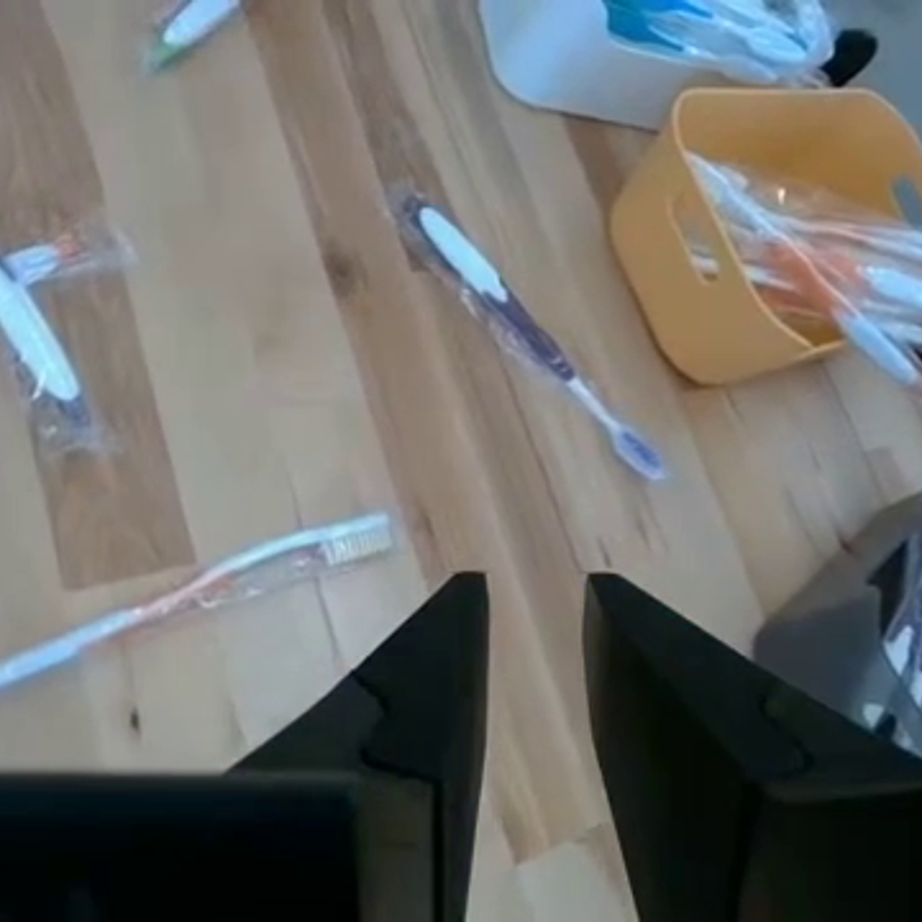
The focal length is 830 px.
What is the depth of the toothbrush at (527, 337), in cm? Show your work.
True size ~ 18.9 cm
Edges: (405, 198), (654, 481)
Size in pixels = sqrt((654 - 405)**2 + (481 - 198)**2) = 377 px
Depth = focal length * true size / size in pixels = 830 * 18.9 / 377 = 41.6 cm
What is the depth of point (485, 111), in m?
0.46
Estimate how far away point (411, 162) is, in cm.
42.4
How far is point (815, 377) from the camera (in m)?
0.50
